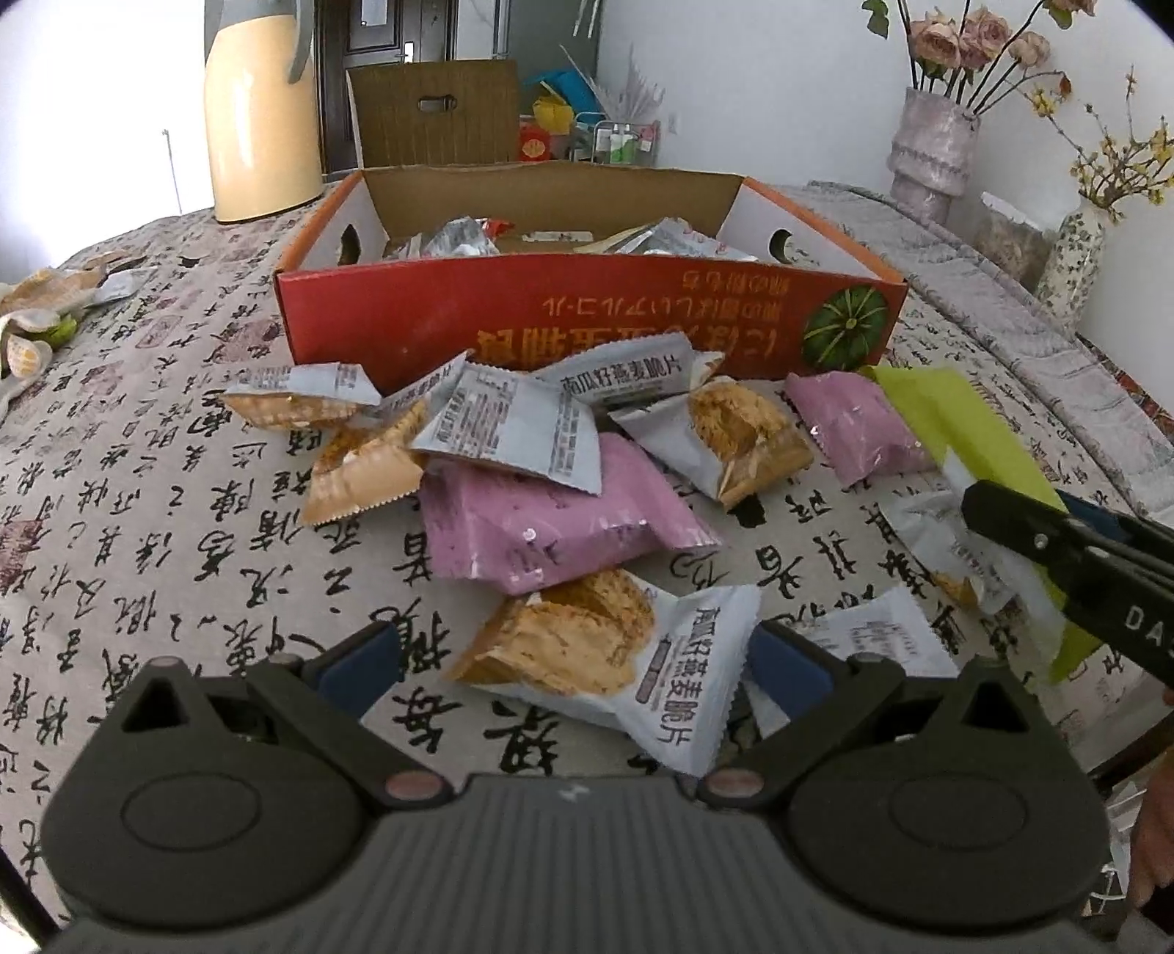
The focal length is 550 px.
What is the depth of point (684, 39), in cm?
144.5
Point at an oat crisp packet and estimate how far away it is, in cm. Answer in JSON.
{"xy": [609, 650], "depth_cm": 15.1}
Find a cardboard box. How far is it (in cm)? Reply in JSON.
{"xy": [397, 319], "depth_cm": 22.4}
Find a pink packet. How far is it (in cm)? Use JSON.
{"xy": [511, 531], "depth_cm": 15.8}
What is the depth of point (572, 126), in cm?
203.2
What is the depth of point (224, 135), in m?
0.42
